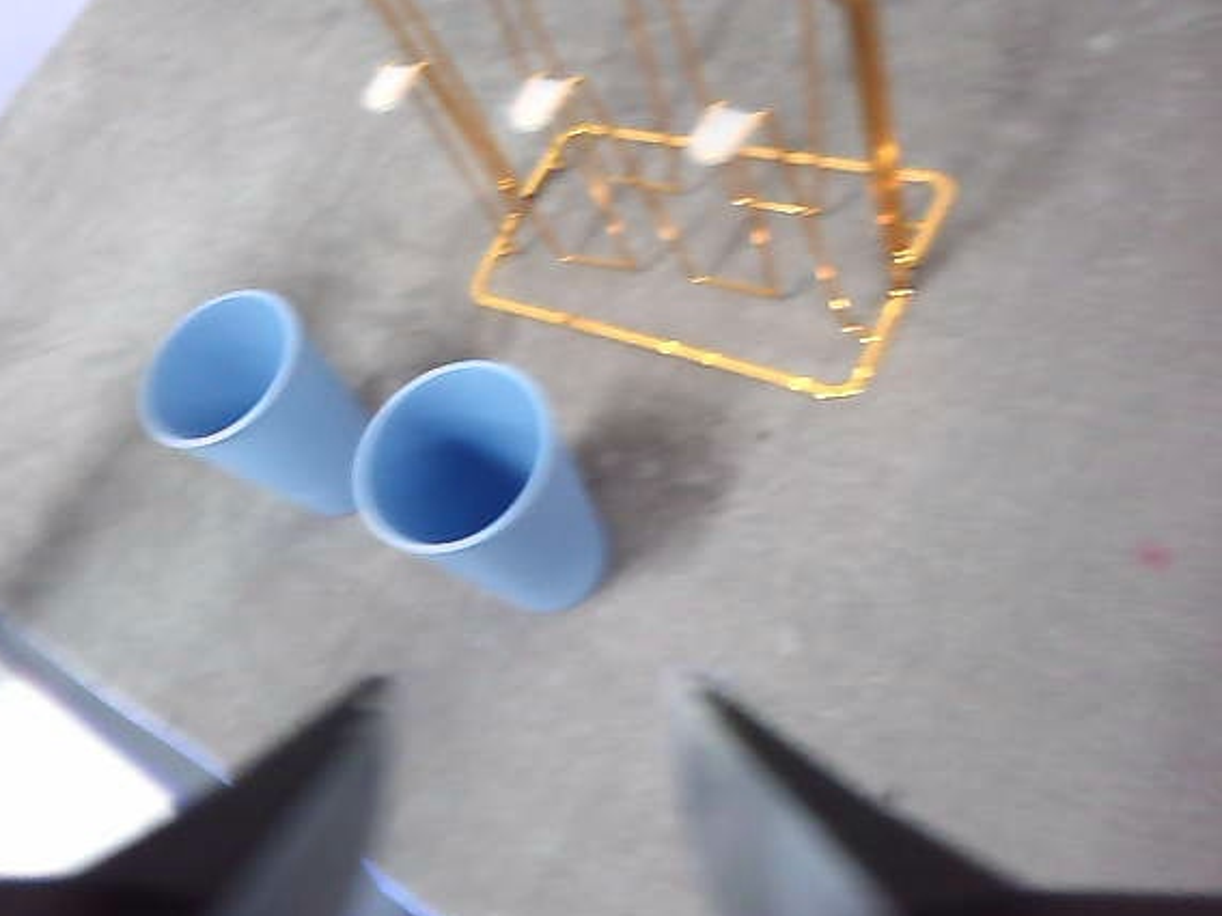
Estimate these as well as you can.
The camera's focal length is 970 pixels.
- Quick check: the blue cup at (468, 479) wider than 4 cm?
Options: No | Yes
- Yes
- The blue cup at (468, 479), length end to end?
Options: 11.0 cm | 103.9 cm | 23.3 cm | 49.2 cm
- 11.0 cm
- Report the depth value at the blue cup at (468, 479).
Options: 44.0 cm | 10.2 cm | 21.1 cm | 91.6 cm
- 44.0 cm
